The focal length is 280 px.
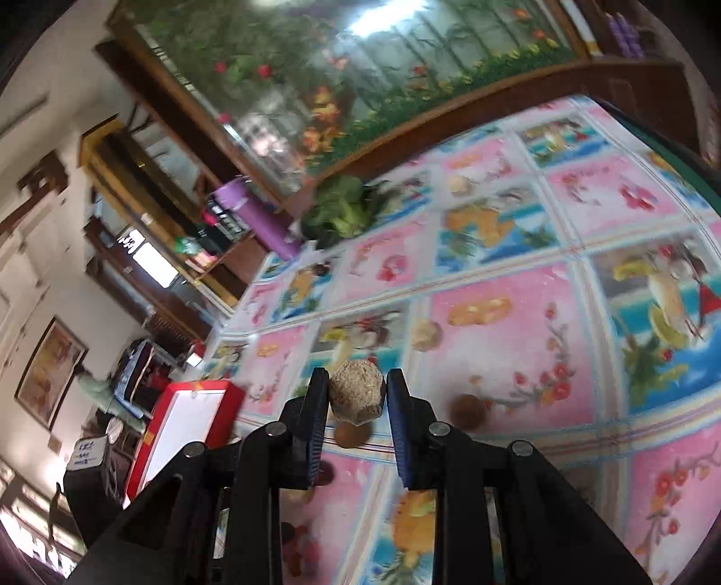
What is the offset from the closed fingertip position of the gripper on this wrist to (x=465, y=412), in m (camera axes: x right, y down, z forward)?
(0.062, 0.026, 0.015)

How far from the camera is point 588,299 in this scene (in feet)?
0.468

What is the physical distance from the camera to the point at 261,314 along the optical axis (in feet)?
1.595

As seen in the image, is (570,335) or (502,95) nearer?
(570,335)

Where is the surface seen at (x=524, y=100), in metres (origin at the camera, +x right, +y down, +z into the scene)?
(0.682, -0.831, 0.744)

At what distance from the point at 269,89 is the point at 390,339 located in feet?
4.724

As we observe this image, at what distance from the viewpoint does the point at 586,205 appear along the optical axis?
18.4cm

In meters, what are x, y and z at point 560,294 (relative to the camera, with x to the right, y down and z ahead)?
(0.146, -0.007, 0.161)

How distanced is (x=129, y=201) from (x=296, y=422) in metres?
2.521

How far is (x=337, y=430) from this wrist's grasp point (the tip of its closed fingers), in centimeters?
8.2

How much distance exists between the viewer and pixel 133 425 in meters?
2.529

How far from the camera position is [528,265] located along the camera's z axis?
19.5 centimetres

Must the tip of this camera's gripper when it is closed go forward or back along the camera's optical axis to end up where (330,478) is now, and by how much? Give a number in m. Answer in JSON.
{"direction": "forward", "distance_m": 0.052}

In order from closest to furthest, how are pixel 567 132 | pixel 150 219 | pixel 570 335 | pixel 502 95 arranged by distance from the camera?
1. pixel 570 335
2. pixel 567 132
3. pixel 502 95
4. pixel 150 219

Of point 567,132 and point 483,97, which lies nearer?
point 567,132

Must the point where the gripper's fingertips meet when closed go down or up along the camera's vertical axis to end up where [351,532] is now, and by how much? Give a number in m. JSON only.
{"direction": "down", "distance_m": 0.115}

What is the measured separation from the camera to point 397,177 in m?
0.494

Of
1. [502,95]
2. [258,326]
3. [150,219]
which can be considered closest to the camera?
[258,326]

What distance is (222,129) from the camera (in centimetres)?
122.0

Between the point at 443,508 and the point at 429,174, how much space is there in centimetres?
47.1

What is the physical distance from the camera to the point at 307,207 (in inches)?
57.89

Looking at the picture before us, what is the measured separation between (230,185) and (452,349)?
0.520 m

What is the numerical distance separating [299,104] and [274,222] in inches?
37.96

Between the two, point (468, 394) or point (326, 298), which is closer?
point (468, 394)

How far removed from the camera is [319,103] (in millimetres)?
1047

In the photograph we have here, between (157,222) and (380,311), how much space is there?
2252 mm

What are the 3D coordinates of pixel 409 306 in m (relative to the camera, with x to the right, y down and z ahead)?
(0.049, 0.002, 0.256)
